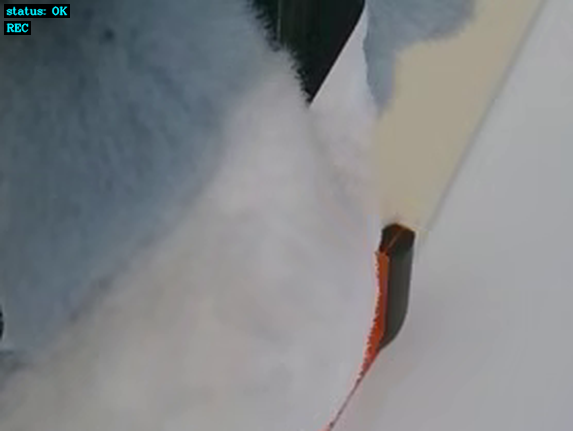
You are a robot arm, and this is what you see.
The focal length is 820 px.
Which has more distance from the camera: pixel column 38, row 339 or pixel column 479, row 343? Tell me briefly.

I'd go with pixel column 479, row 343.

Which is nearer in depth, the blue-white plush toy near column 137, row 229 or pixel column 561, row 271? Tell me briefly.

The blue-white plush toy near column 137, row 229 is closer to the camera.

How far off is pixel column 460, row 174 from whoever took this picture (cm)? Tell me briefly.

About 62.2 centimetres from the camera.

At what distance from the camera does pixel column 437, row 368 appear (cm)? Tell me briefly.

59.0 centimetres from the camera.

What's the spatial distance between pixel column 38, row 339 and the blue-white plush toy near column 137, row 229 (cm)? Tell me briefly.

Around 1.2 centimetres.

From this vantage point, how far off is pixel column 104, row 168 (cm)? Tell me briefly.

The camera is 6.2 centimetres from pixel column 104, row 168.

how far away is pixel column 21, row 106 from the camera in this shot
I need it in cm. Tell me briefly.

I'd estimate 6.3 centimetres.

